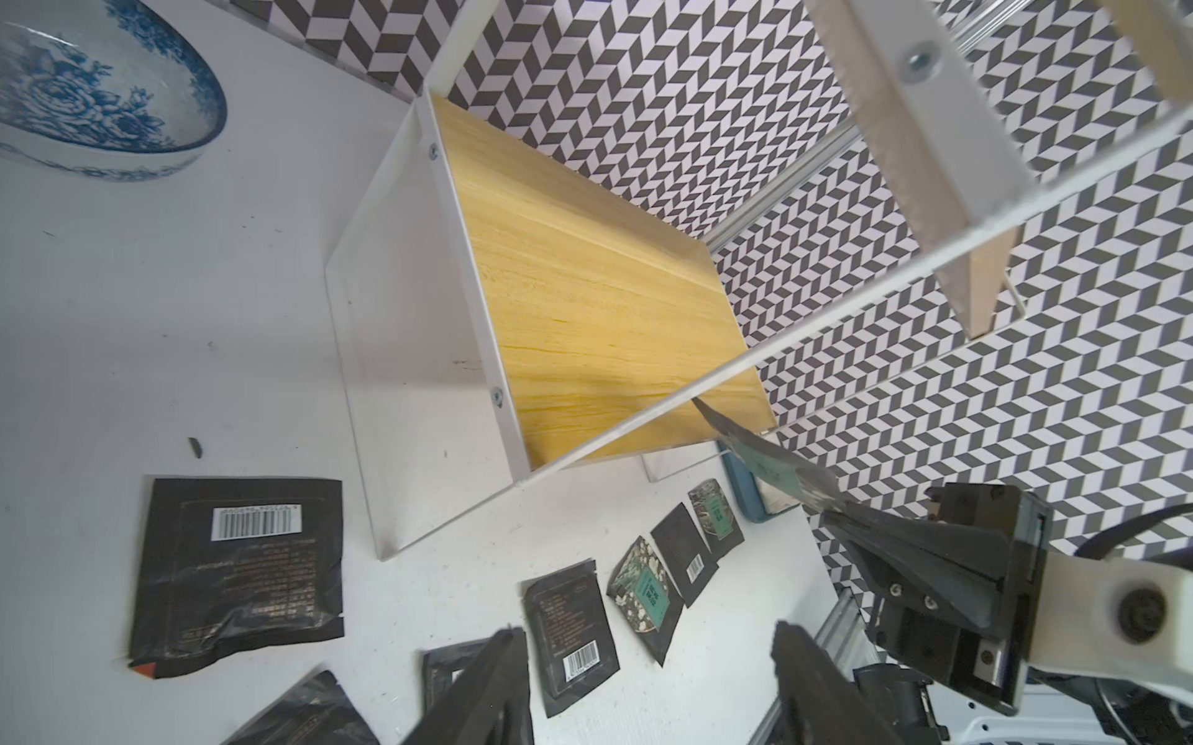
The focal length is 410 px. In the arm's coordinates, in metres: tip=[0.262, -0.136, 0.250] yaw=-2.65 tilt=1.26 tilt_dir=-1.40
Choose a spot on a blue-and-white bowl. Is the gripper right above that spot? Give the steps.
Blue-and-white bowl: at (146, 84)
Where the gripper would land: (324, 695)
Gap right in the image ≈ -0.211 m
Gap up in the image ≈ 0.269 m
Image right, in the arm's axes = (cos(yaw), sin(yaw)) = (cos(-2.65), sin(-2.65)) = (-0.882, -0.472)
Image up, in the arm's axes = (-sin(yaw), cos(yaw)) = (0.472, -0.882)
Move = gap right * image right + gap up * image up = -0.211 * (-0.882, -0.472) + 0.269 * (0.472, -0.882) = (0.313, -0.138) m
Goal = tip + move = (0.262, -0.136) + (0.313, -0.138) = (0.575, -0.274) m
Distance to move = sqrt(0.313^2 + (-0.138)^2) = 0.342 m
Lined up (within 0.02 m)? 0.342 >= 0.02, so no
